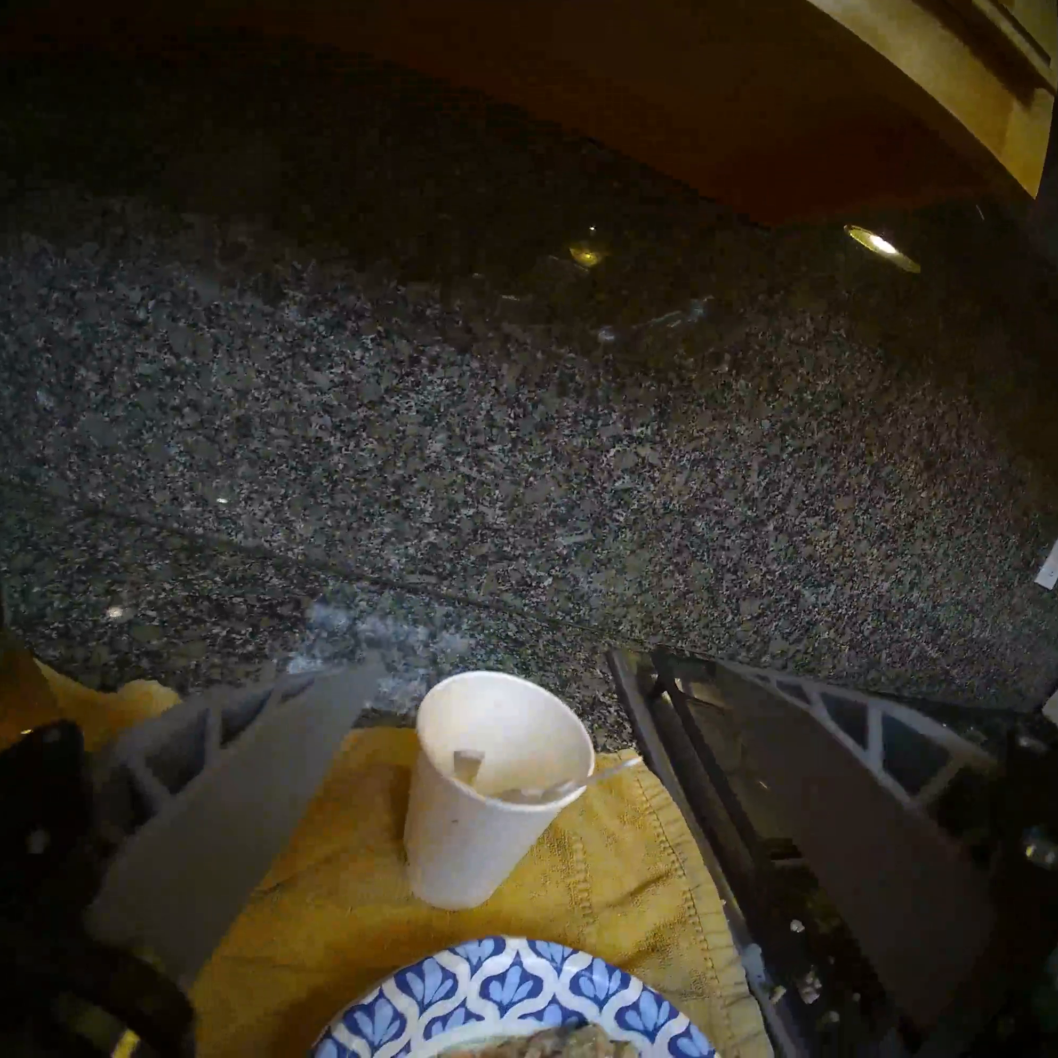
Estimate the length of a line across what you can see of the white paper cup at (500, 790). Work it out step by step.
Physical size ~ 11.5 cm
Edges: (488, 897), (513, 676)
Size in the image = sqrt((513 - 488)**2 + (897 - 676)**2) = 222 px
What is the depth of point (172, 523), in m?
0.471
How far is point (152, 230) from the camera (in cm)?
36.8
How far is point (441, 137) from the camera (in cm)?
38.5
